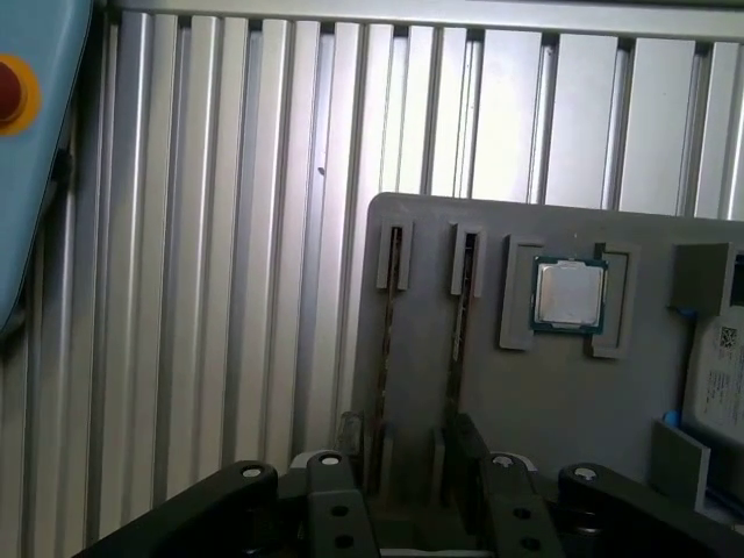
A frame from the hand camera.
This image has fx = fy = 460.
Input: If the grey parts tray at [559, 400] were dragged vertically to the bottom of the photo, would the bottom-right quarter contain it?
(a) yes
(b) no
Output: (a) yes
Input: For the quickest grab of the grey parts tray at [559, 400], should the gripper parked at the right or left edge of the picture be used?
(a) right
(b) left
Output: (a) right
